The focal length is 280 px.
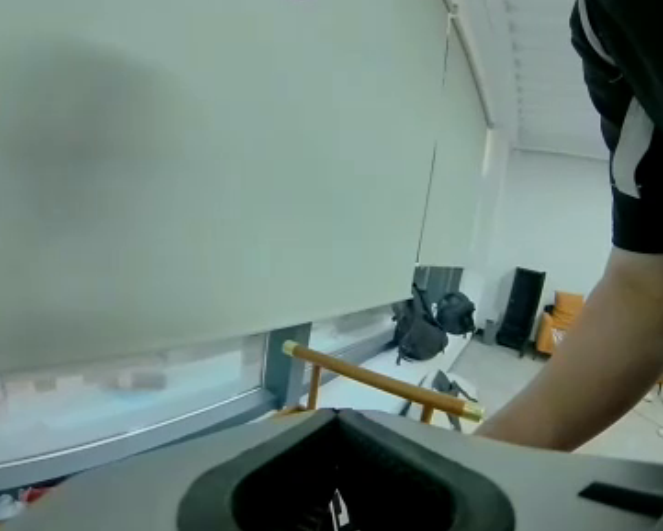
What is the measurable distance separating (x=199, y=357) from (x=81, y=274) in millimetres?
683

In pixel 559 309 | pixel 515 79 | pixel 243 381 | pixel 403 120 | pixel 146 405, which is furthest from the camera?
pixel 559 309

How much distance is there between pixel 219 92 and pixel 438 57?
4.673ft

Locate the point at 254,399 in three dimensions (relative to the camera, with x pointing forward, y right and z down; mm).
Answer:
(864, -264, 458)

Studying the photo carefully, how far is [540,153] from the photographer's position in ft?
10.961

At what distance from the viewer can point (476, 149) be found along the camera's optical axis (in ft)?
7.653

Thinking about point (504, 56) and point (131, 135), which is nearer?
point (131, 135)

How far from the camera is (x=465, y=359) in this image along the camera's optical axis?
2.509 m

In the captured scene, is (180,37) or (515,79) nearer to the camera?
(180,37)

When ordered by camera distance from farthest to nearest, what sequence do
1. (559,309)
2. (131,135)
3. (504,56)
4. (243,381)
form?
(559,309), (504,56), (243,381), (131,135)

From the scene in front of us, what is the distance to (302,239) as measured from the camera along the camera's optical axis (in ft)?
2.389

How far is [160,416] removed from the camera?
2.196 feet

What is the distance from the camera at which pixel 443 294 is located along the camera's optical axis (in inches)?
95.68

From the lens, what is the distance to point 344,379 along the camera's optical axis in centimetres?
117.1

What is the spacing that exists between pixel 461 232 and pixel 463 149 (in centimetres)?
70.3

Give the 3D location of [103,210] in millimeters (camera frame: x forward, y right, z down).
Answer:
(360, -357, -90)

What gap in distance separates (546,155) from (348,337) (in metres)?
4.075

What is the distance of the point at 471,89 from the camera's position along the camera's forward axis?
195.6cm

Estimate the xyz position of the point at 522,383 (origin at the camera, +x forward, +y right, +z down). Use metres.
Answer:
(2.099, 1.746, 1.059)

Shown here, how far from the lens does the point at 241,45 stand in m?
0.477

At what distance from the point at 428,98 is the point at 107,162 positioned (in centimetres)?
141.7

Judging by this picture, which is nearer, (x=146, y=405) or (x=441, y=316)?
(x=146, y=405)

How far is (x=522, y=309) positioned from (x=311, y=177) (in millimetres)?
3616
